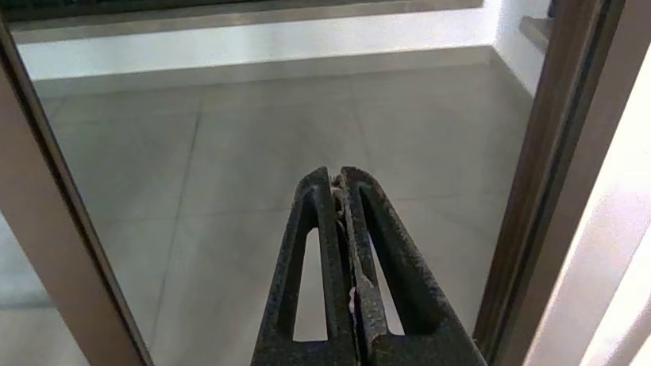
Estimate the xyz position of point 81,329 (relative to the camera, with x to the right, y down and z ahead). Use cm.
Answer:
(-36.5, 21.9, 73.0)

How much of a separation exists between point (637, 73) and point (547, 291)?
24.9 cm

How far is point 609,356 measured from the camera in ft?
1.57

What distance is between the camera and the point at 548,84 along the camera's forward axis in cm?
48.4

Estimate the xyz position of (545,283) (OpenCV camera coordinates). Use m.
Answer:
(0.227, 0.105, 0.539)

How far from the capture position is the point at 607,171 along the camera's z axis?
431 millimetres

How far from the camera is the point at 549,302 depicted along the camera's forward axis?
544 mm

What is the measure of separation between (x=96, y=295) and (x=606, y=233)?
2.045 ft

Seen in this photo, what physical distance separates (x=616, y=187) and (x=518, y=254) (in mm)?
174

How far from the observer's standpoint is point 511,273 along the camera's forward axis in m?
0.60

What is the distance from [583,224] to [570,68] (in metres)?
0.14

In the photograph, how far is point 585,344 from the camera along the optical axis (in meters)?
0.50

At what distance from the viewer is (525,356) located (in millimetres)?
616

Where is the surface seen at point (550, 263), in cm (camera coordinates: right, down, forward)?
(22.5, 8.2, 52.3)

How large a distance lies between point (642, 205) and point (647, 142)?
0.160ft

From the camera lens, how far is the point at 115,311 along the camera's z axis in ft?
2.33

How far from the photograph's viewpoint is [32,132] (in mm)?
511

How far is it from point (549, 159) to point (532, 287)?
0.15 meters
